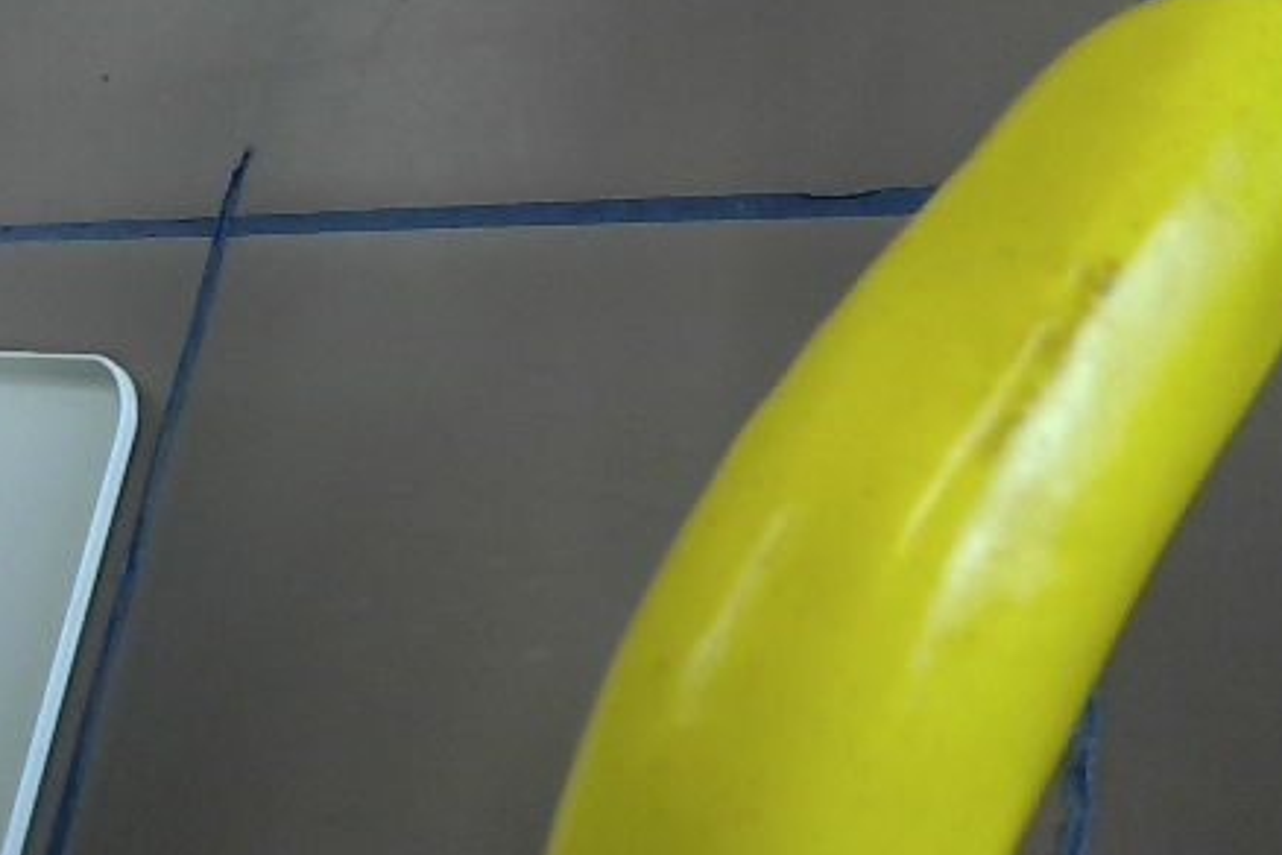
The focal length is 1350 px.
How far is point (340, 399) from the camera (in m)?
0.563
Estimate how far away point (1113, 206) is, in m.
0.131
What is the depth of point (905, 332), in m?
0.131
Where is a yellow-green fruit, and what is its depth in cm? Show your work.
Position in the image: (891, 592)
Edge pixels: (733, 451), (1117, 631)
Span in pixels = sqrt((1117 - 733)^2 + (631 - 451)^2) = 424 px
Actual span: about 3.9 cm
Depth = focal length * actual span / span in pixels = 1350 * 3.9 / 424 = 12.4 cm
